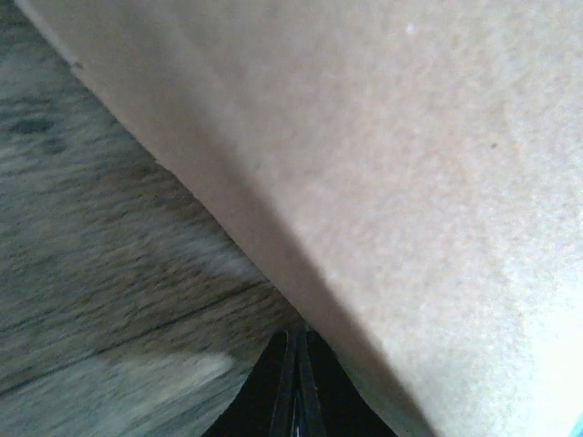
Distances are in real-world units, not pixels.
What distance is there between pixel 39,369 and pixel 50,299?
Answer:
15 mm.
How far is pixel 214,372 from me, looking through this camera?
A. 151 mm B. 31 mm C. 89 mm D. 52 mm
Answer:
C
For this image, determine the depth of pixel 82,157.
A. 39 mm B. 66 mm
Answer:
B
